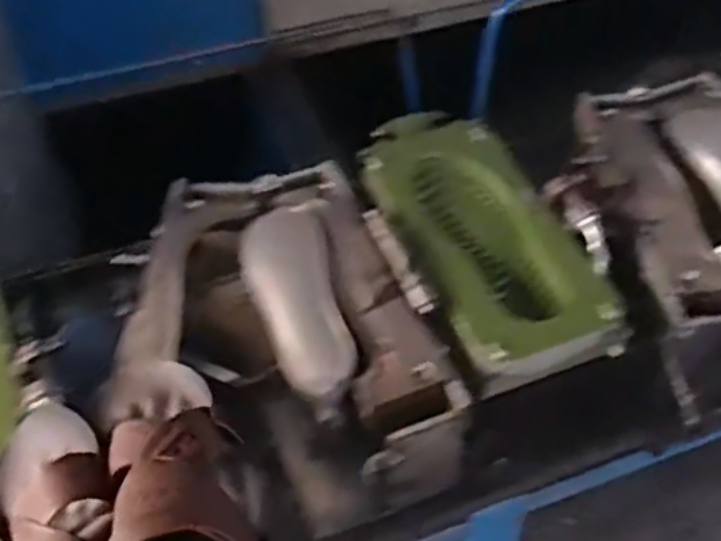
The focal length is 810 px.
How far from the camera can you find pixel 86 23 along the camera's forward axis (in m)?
1.265

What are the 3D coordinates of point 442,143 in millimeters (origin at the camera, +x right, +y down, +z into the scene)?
(102, -156, 1007)

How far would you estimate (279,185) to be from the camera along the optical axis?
1011mm

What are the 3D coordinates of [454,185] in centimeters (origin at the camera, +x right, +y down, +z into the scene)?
(11.4, -10.2, 98.1)

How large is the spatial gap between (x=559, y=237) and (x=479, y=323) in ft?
0.554

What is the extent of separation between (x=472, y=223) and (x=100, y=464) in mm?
517

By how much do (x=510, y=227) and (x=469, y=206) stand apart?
5.5 centimetres

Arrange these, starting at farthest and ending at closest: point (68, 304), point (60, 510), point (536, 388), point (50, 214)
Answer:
point (50, 214) > point (68, 304) > point (536, 388) > point (60, 510)

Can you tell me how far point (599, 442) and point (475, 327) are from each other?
0.786ft

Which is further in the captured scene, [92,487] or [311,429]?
[311,429]

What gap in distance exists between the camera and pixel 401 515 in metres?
0.865

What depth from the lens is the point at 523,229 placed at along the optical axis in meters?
0.944

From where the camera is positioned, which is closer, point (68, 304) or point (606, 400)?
point (606, 400)

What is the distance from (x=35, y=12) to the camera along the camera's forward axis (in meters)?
1.194

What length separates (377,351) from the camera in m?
0.810

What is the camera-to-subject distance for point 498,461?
90.0 centimetres

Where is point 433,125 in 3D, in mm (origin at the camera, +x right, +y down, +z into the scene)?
(92, -181, 1024)

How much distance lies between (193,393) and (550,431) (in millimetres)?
438

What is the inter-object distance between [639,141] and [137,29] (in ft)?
2.677

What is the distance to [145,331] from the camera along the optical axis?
0.817 meters

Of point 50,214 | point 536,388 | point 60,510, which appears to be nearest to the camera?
point 60,510

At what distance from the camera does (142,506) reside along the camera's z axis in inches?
20.87

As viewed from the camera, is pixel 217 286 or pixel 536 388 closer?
pixel 536 388
